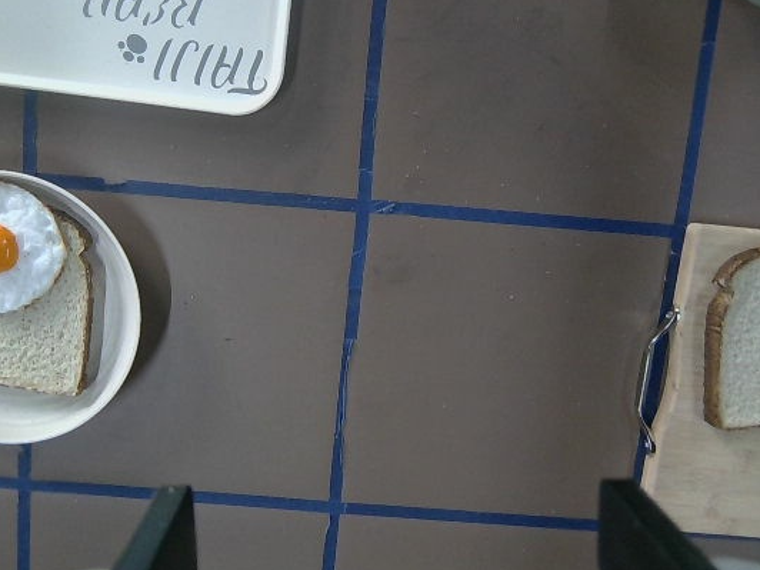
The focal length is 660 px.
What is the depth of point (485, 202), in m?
0.491
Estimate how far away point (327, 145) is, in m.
0.484
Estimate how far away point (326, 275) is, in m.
0.499
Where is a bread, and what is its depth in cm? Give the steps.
Position in the image: (750, 320)
Edges: (750, 250), (750, 426)
Size in pixels = 426 − 250 = 176 px
True size ≈ 13.2 cm
Distance = focal length × true size ÷ size in pixels = 660 × 13.2 ÷ 176 = 49.5 cm
